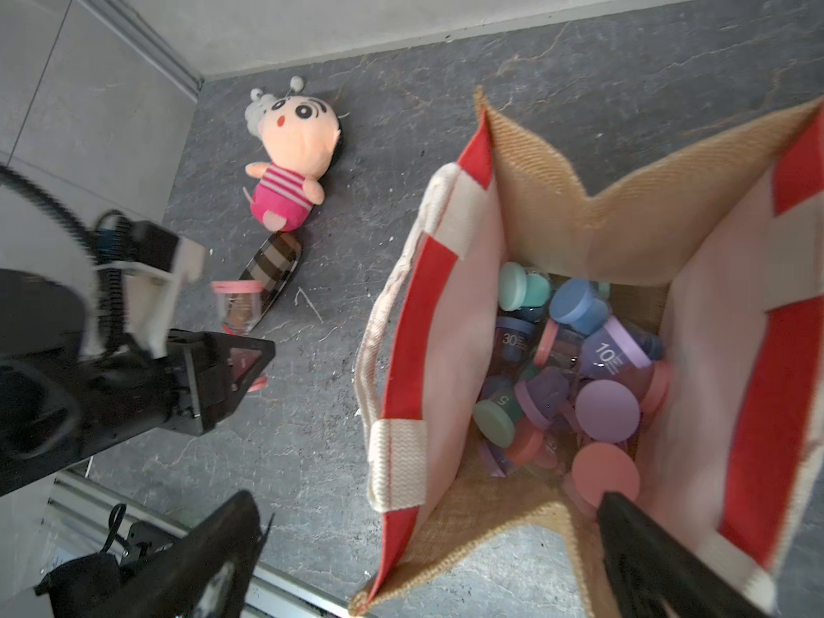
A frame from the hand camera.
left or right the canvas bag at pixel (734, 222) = right
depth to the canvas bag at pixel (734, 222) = 18.6 centimeters
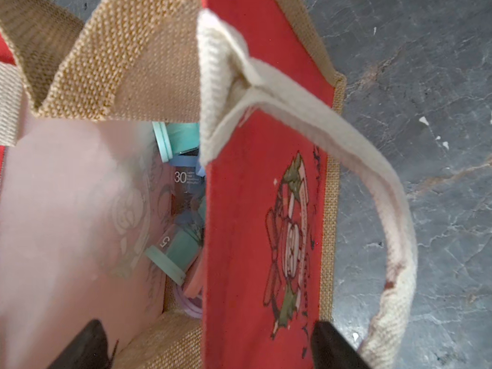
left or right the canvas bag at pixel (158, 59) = left
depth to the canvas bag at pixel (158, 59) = 12.9 centimeters
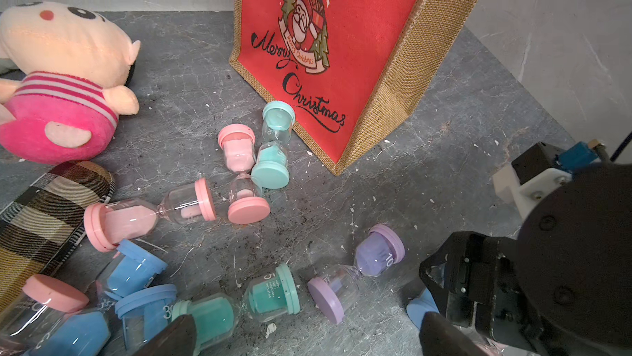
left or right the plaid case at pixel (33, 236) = left
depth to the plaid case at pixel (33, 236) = 19.6 centimeters
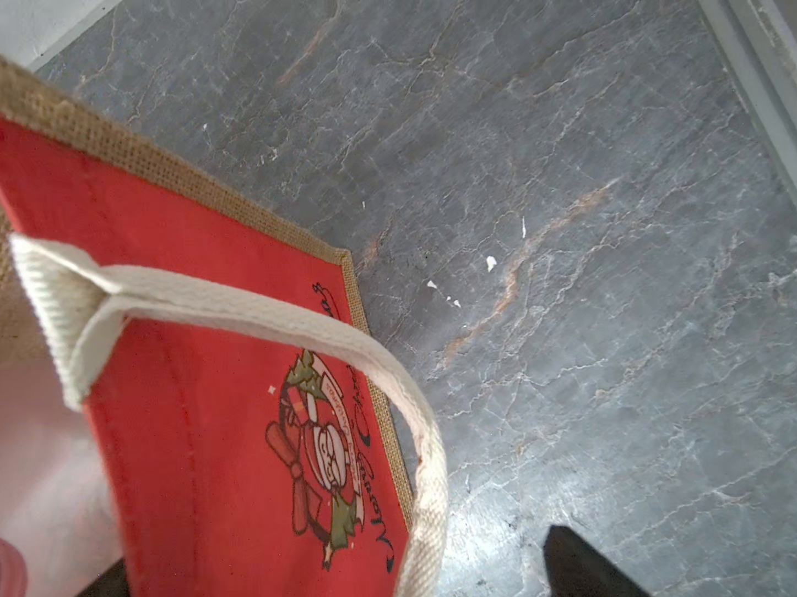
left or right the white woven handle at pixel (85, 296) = left
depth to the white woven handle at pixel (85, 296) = 8.0 centimeters
